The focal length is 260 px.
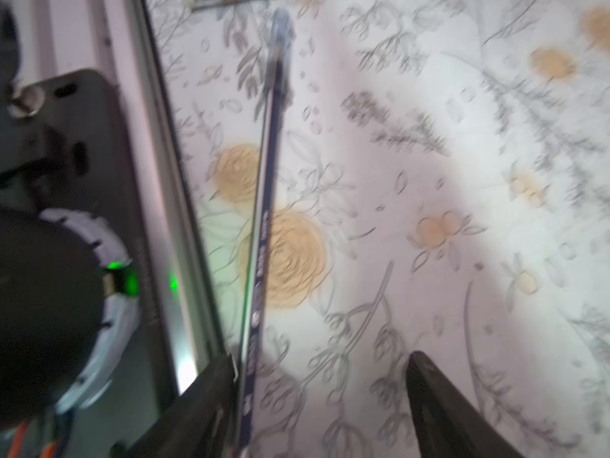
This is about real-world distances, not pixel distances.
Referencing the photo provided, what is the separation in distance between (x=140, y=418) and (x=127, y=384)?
1.1 cm

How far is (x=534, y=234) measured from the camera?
105mm

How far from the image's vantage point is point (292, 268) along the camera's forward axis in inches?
4.30

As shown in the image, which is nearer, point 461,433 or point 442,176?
point 461,433

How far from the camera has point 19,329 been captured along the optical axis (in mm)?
71

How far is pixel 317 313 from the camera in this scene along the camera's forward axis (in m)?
0.104

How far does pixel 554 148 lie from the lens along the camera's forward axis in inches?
4.43

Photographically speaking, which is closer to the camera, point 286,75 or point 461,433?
point 461,433

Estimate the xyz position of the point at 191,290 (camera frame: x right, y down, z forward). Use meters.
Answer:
(-0.047, 0.024, 0.110)

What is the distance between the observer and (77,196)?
0.110 metres

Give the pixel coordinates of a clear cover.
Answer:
(282, 32)

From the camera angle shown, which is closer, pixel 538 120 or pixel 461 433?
pixel 461 433

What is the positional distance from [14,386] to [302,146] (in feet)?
0.382

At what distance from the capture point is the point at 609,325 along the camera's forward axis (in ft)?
0.313

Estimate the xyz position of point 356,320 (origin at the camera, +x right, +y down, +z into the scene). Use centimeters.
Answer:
(2.1, 3.4, 10.3)

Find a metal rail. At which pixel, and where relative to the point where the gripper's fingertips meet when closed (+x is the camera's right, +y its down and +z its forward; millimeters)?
(169, 222), offset (-65, -52, 21)

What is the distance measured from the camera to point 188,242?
115 millimetres

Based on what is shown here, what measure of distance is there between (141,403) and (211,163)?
3.56 inches

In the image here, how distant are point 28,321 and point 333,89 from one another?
136mm

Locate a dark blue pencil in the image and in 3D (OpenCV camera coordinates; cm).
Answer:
(262, 222), at (-1.8, -0.3, 11.2)
